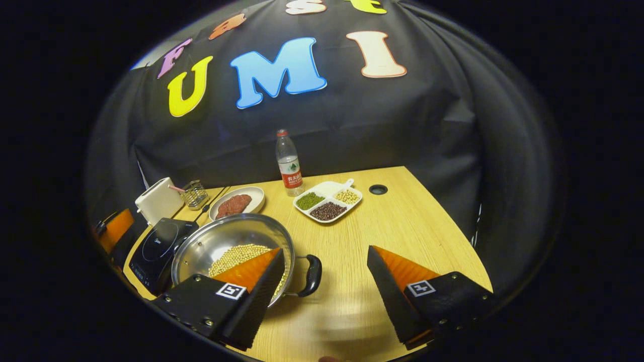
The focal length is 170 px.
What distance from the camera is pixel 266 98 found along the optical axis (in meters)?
0.482

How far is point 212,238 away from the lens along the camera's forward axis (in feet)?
0.977

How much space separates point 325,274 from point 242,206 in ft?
1.180

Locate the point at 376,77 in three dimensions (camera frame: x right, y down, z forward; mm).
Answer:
(184, -420, 413)

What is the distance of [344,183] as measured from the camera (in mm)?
487

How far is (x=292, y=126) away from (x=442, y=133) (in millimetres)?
561

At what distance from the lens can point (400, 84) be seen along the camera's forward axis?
412 mm

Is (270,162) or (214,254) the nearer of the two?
(214,254)

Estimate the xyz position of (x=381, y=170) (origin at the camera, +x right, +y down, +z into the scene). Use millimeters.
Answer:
(213, -59, 564)

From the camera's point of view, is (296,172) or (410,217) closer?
(410,217)

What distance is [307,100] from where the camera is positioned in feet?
1.588

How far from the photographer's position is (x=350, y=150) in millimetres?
559

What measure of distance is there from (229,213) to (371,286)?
44.3 cm

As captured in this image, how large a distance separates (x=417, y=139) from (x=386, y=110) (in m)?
0.167

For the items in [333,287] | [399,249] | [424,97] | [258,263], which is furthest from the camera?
[424,97]

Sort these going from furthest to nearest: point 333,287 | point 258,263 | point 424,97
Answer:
point 424,97, point 333,287, point 258,263

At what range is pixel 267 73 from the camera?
426 millimetres

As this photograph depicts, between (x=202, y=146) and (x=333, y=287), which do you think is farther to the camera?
(x=202, y=146)

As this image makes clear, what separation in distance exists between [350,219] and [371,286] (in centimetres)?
18.9

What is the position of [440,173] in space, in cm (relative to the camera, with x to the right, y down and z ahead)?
(47.0, -5.3, 52.0)

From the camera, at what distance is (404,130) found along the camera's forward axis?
49.6 cm

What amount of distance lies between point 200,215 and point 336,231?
471 millimetres

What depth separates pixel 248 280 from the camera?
83 millimetres
